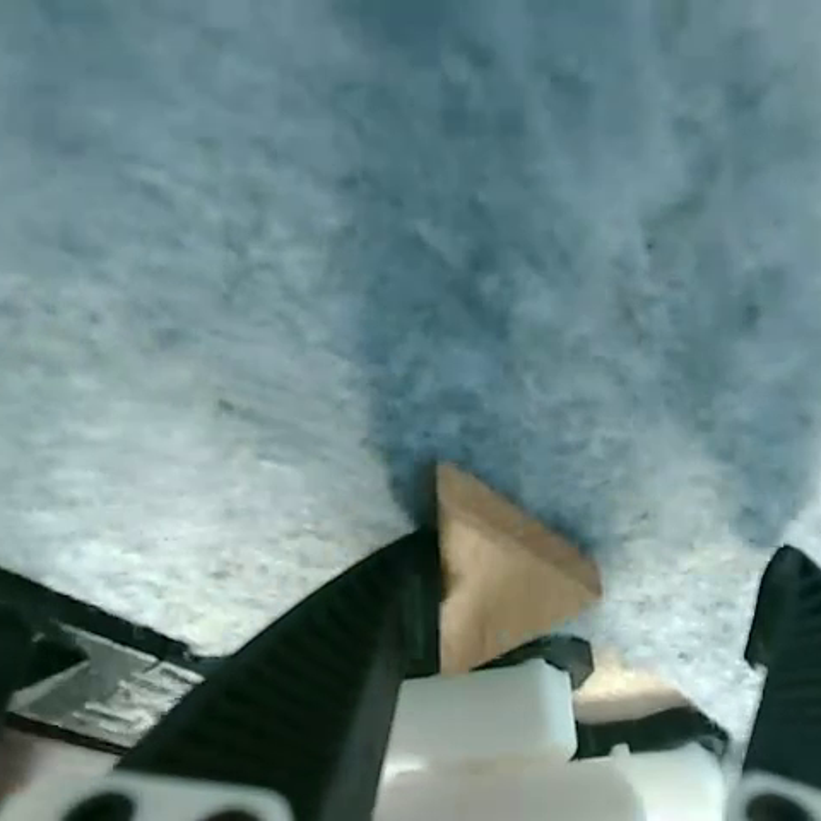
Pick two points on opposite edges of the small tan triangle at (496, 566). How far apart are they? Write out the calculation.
Actual size ≈ 2.4 cm
Edges: (443, 568), (593, 564)
Apparent size = √((593 - 443)² + (568 - 564)²) = 150 px
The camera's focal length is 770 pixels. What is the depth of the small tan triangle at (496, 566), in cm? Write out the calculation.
Distance from the camera = focal length · actual size / apparent size = 770 · 2.4 / 150 = 12.3 cm
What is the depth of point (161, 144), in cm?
7.3
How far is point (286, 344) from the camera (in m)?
0.09
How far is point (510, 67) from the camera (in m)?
0.07
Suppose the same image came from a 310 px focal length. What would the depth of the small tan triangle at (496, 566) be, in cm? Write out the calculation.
Distance from the camera = focal length · actual size / apparent size = 310 · 2.4 / 150 = 5.0 cm
